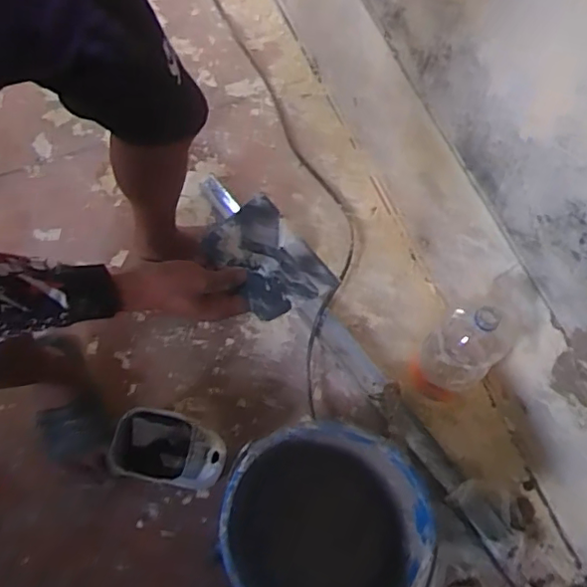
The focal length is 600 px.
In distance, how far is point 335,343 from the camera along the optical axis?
3.541 ft

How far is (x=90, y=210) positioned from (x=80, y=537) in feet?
2.008

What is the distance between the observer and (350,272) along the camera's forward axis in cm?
113.9

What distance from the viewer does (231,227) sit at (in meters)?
0.680

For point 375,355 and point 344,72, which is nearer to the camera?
point 375,355

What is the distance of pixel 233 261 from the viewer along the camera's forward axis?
662mm

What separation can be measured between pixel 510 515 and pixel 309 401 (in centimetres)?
37.2

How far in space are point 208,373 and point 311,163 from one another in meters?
0.472

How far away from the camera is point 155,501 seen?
3.338 ft

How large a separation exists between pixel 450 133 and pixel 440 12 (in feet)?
0.552

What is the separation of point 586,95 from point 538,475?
0.639 m

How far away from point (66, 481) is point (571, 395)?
80.1cm

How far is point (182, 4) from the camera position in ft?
4.521

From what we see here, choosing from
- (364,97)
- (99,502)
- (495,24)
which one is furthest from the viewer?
(364,97)

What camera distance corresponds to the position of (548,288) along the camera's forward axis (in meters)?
0.781

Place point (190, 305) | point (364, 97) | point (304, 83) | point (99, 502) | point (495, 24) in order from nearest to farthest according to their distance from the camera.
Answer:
point (190, 305)
point (495, 24)
point (99, 502)
point (364, 97)
point (304, 83)

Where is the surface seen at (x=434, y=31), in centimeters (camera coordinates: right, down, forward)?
(19.1, -35.6, 81.2)

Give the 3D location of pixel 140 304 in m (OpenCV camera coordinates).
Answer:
(-0.151, 0.011, 0.593)

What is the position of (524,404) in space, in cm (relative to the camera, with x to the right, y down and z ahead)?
(37.0, 17.8, 95.8)

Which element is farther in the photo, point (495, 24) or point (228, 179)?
point (228, 179)

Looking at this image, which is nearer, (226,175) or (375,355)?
(375,355)

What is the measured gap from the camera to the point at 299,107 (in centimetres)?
126.8

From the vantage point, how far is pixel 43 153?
124.5cm
